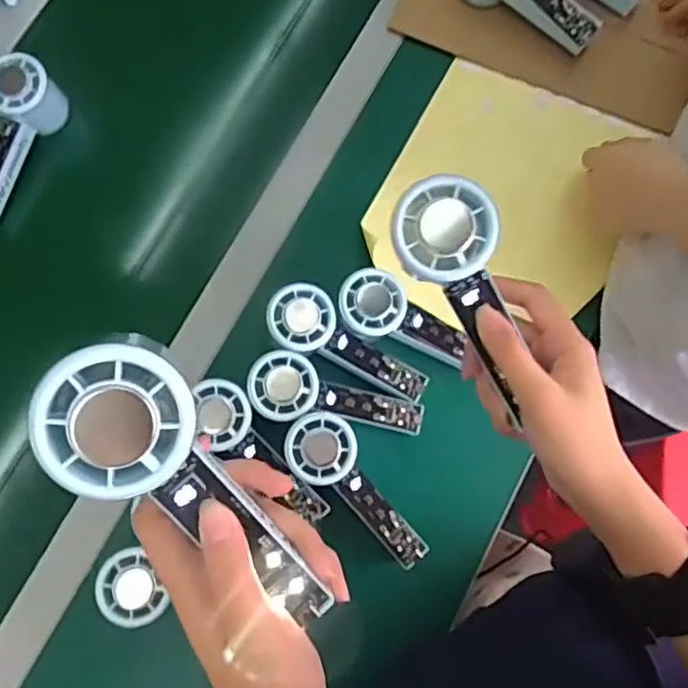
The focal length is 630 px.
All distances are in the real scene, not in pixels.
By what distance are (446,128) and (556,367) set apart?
344mm

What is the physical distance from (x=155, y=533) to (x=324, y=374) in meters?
0.284

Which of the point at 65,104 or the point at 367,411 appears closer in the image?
the point at 367,411

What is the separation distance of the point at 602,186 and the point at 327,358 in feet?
0.942

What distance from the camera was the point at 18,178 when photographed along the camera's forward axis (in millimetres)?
604

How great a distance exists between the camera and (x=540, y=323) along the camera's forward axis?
375 millimetres

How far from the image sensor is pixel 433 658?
482mm

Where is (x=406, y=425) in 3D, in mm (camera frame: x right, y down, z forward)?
(54, 71, 548)

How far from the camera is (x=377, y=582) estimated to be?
1.695 ft

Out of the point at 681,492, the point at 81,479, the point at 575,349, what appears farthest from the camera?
the point at 681,492

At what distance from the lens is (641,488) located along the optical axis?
343 mm

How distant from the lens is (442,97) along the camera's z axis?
24.76 inches

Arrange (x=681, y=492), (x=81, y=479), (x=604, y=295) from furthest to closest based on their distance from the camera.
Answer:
(x=681, y=492), (x=604, y=295), (x=81, y=479)

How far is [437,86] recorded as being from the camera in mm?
634

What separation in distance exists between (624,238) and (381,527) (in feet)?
1.069

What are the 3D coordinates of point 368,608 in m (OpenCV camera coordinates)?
(0.019, 0.212, 0.510)

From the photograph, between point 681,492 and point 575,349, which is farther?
point 681,492

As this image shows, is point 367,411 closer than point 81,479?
No

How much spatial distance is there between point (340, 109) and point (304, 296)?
0.220 meters

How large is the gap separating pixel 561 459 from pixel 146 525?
21.7cm

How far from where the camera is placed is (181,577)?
263mm

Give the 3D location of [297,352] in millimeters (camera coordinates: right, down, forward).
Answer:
(-39, 7, 528)

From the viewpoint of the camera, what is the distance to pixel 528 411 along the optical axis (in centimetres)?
34.8
